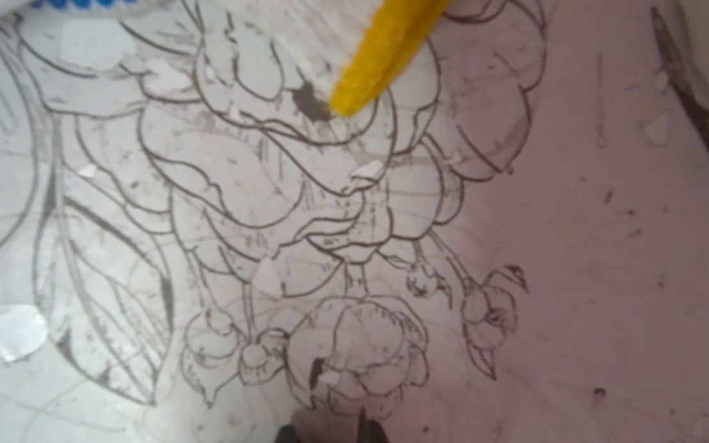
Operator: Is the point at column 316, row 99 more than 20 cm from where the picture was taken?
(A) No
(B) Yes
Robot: A
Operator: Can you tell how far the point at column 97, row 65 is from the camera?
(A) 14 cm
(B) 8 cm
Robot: B
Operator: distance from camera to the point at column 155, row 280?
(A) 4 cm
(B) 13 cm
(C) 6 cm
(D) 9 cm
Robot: D
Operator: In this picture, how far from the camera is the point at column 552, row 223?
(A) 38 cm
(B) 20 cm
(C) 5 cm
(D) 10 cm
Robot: D
